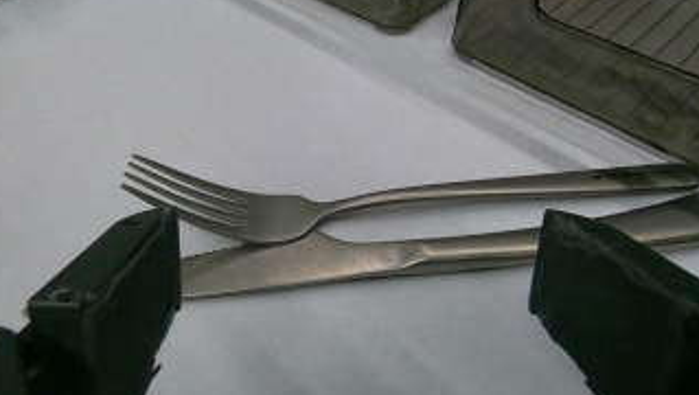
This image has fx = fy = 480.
the spot at pixel (660, 189) camera depth - 169 millimetres.
depth at the spot at pixel (531, 389) - 127 millimetres.
range to the spot at pixel (393, 292) - 145 millimetres.
